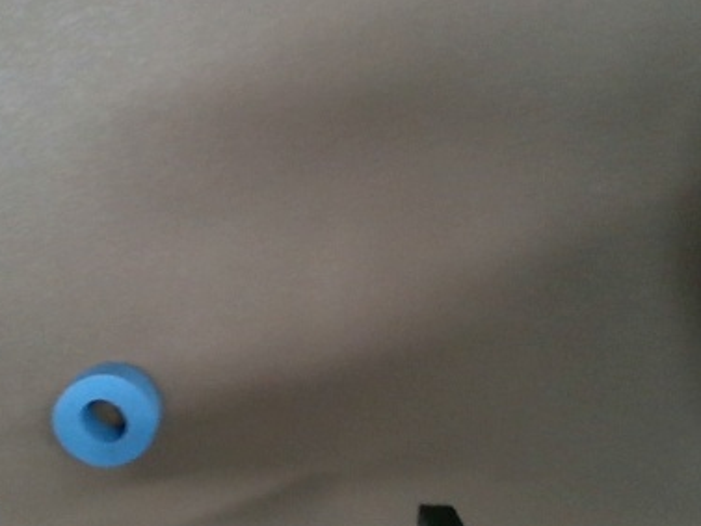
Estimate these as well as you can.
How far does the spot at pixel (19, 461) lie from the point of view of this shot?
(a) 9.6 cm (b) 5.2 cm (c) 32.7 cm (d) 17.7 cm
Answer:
(d)
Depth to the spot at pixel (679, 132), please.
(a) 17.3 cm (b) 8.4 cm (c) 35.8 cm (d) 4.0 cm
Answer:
(a)
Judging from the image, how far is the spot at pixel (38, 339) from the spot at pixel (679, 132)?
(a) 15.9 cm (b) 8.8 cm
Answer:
(a)
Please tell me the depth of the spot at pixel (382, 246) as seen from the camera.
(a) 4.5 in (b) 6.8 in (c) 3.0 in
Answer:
(b)
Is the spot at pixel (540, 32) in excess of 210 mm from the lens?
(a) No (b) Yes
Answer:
(a)
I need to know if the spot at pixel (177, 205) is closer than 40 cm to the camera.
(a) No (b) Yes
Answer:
(b)
